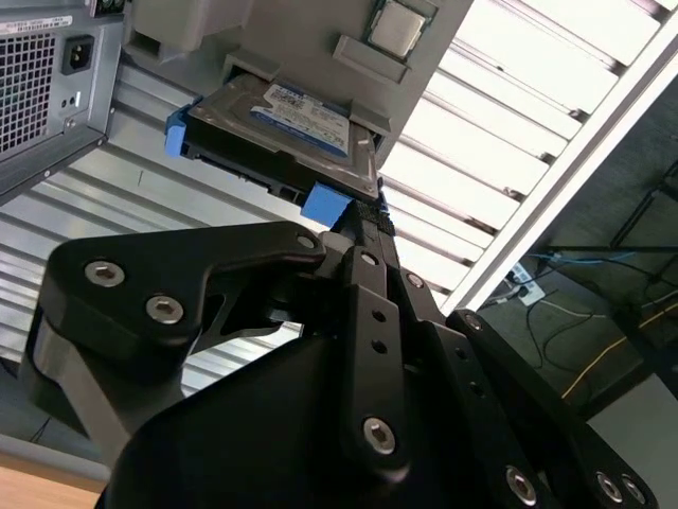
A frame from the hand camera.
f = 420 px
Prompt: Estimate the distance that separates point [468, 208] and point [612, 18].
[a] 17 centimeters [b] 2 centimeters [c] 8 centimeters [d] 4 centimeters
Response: a

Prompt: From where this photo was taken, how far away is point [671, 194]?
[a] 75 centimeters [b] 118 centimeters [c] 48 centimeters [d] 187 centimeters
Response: b

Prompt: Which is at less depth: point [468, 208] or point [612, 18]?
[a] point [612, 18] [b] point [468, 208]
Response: a

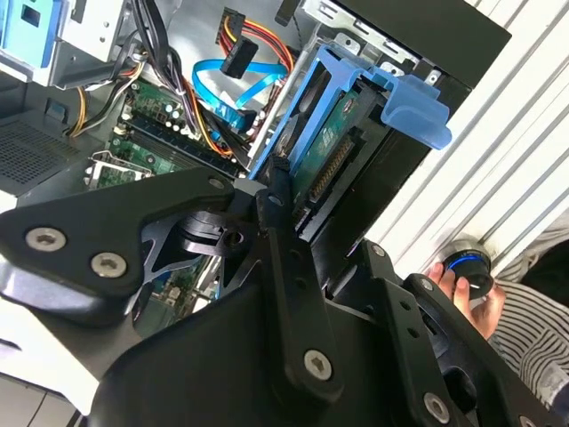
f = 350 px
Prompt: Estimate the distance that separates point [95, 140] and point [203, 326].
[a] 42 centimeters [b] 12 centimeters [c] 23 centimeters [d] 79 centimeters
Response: a

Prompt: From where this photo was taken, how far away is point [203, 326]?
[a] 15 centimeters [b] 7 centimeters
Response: b

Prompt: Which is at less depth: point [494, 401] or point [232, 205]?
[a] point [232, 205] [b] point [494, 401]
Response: b

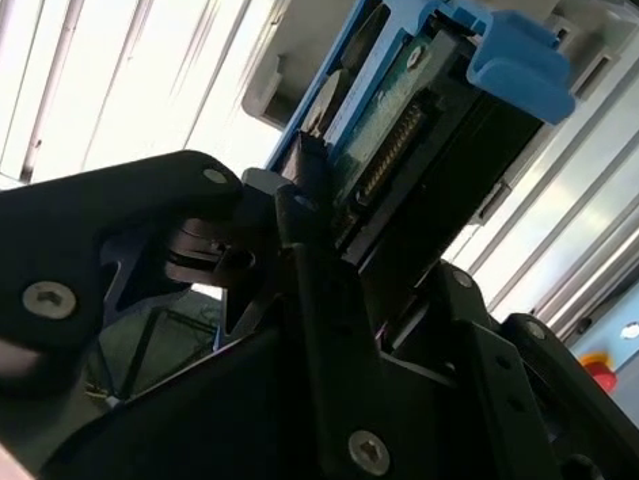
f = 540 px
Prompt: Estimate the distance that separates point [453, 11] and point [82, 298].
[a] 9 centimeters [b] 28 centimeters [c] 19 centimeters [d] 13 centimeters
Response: a

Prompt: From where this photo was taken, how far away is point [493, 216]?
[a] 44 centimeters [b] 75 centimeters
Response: a

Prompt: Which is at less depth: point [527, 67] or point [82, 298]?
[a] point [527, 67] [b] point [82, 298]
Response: b

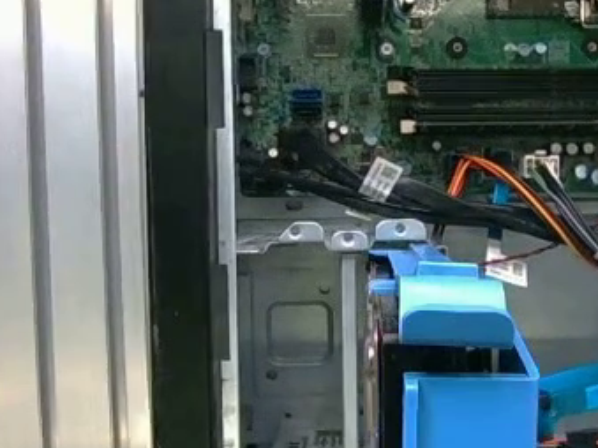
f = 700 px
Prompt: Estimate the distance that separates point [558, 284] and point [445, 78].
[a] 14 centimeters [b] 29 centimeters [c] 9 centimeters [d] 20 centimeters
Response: a

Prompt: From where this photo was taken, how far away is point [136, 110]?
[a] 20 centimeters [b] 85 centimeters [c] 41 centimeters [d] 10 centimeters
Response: c

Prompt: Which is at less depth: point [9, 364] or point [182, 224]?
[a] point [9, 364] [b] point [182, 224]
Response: b

